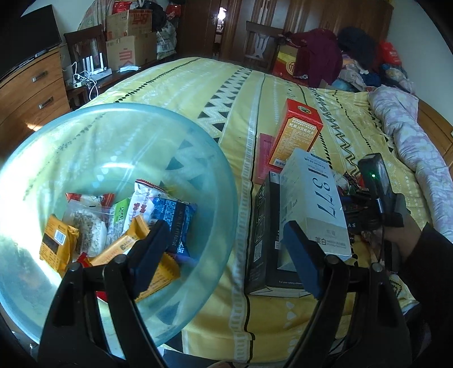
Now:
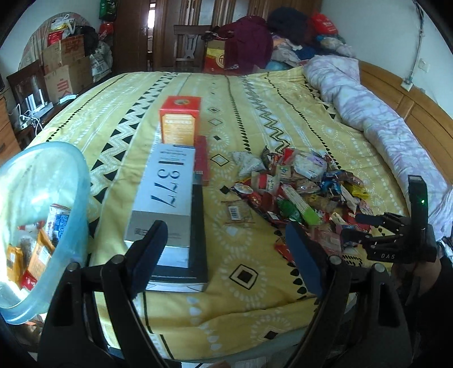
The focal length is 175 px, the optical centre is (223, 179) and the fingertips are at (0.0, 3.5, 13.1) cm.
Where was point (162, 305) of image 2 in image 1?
[264, 309]
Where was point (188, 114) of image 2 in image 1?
[313, 124]
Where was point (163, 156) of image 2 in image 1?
[310, 164]
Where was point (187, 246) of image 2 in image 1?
[351, 256]
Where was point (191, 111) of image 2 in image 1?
[316, 122]
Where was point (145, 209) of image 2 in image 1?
[317, 218]
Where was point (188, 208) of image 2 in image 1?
[344, 221]
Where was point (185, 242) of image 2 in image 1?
[349, 251]
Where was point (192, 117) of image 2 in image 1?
[315, 129]
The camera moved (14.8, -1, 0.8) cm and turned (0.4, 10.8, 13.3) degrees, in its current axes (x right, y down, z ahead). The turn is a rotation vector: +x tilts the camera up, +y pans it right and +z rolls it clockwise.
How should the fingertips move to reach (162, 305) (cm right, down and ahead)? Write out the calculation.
Same point in image 1: (264, 309)
Lens distortion: too large to triangulate
Depth ≈ 18.9 cm
Right of the camera ≈ -8.7 cm
Down from the camera ≈ 18.0 cm
Offset = (right, down, depth) - fingertips = (-8.7, 18.0, 18.9) - (0.0, 3.5, 13.1) = (-8.7, 14.5, 5.8) cm
Between the fingers? no
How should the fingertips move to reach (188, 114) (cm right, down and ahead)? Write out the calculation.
Same point in image 1: (313, 124)
Lens distortion: too large to triangulate
Depth ≈ 29.7 cm
Right of the camera ≈ -6.3 cm
Down from the camera ≈ -11.9 cm
Offset = (right, down, depth) - fingertips = (-6.3, -11.9, 29.7) - (0.0, 3.5, 13.1) = (-6.3, -15.4, 16.6) cm
Between the fingers? no
